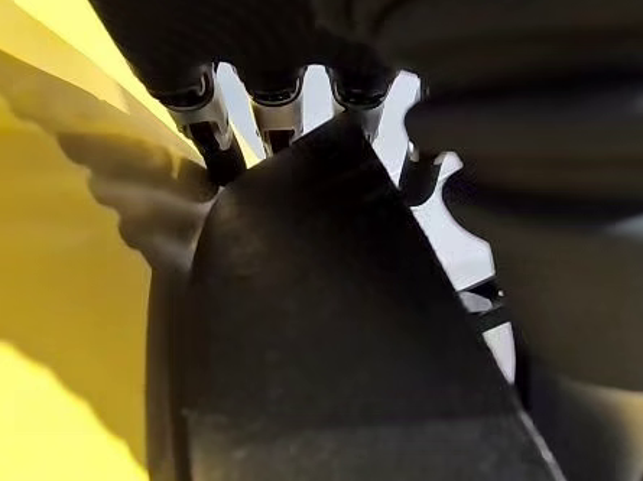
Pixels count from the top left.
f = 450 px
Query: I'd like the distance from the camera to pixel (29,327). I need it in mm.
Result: 72 millimeters
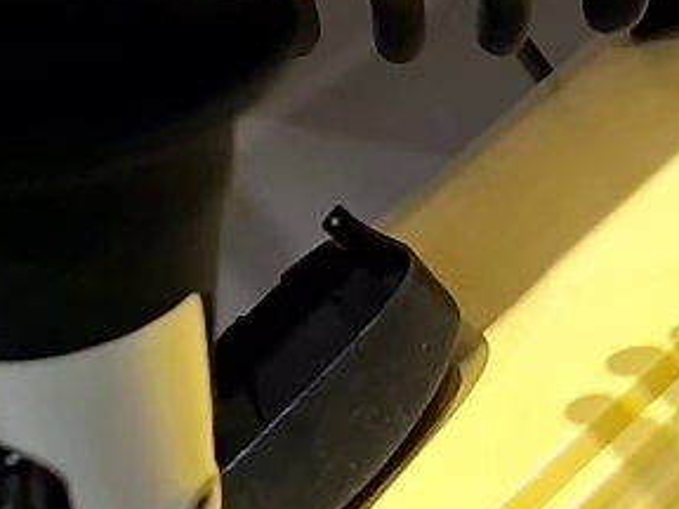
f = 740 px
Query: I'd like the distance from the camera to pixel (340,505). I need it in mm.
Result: 245 millimeters
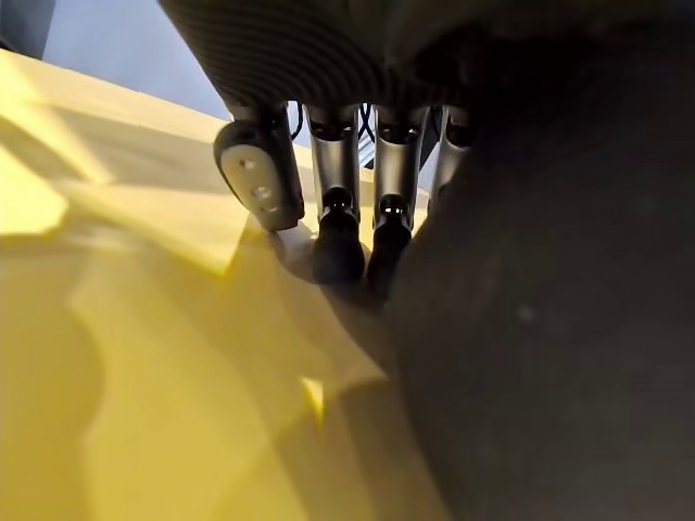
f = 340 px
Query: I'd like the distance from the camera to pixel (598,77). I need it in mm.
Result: 51 millimeters
